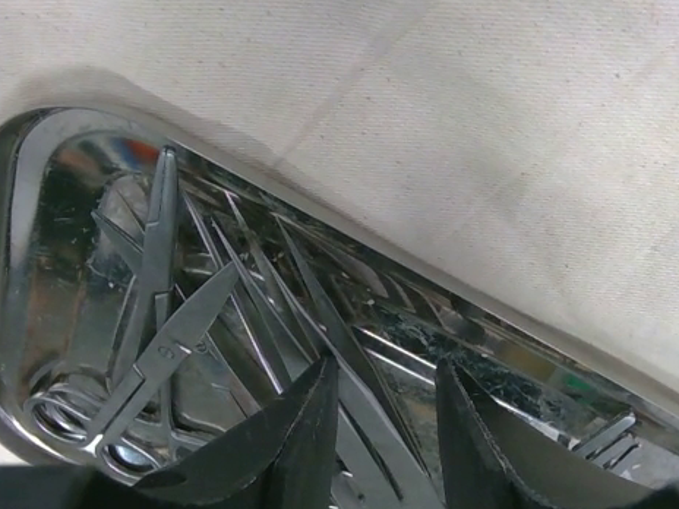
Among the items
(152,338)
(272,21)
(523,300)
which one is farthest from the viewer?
(152,338)

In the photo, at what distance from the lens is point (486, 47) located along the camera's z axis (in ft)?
0.358

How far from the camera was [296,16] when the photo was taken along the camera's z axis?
4.53 inches

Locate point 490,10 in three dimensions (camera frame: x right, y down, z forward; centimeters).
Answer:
(2.7, -4.4, 10.5)

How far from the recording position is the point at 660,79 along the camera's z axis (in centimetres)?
10.4

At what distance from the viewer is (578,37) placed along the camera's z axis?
104 mm

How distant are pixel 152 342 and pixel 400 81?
103 millimetres

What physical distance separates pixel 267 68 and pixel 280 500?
86 millimetres

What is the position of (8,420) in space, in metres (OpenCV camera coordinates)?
(-0.121, 0.061, 0.216)

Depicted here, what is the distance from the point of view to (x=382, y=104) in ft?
0.396

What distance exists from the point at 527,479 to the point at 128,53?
0.114 m

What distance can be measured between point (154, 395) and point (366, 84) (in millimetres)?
127

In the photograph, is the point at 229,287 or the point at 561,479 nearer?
the point at 561,479

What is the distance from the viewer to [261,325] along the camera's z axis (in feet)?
0.520

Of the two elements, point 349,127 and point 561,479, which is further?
point 349,127

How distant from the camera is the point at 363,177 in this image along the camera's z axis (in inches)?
5.17

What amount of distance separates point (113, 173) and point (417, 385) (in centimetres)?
9.8

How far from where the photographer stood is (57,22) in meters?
0.128

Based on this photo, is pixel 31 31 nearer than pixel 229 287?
Yes

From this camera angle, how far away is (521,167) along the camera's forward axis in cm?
12.1

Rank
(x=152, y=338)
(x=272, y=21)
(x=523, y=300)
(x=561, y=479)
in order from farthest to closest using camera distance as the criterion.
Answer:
(x=152, y=338) > (x=523, y=300) > (x=272, y=21) > (x=561, y=479)

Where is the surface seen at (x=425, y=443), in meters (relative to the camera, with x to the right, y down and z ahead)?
(0.028, 0.061, 0.180)

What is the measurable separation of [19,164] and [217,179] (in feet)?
0.169
